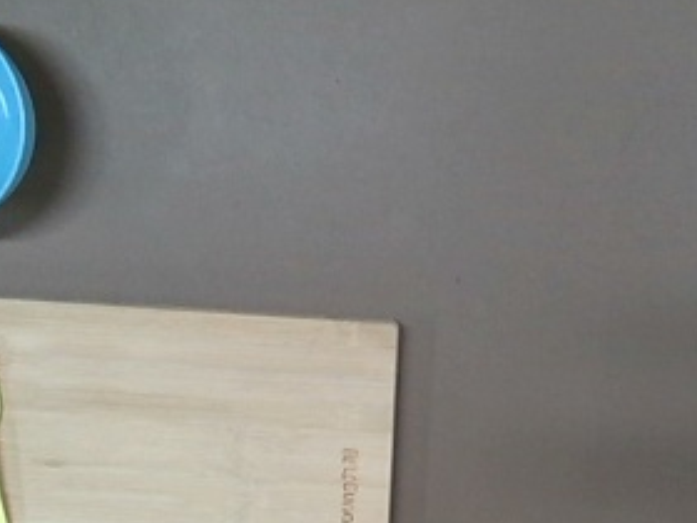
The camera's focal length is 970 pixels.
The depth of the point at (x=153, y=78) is 64 cm.
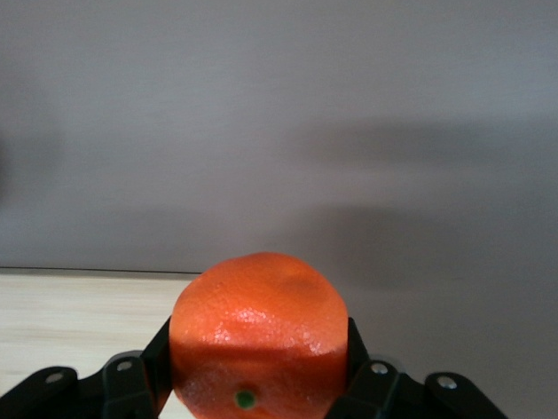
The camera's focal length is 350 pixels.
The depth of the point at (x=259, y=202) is 29 cm.
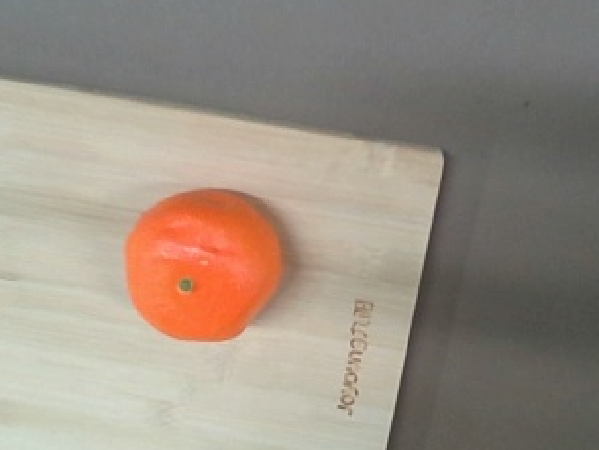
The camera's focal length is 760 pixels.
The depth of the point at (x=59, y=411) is 45 cm.
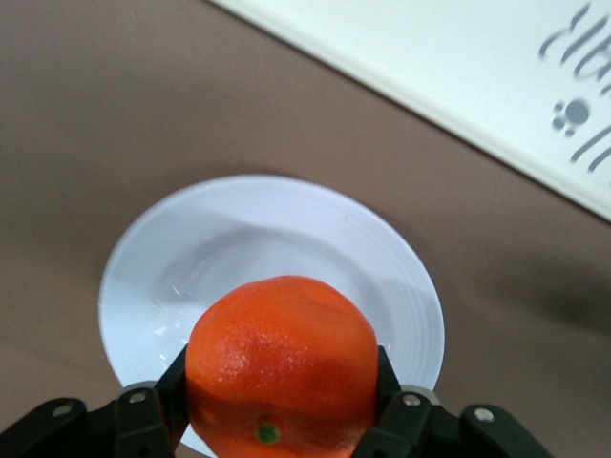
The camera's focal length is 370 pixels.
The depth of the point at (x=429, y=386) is 23 cm.
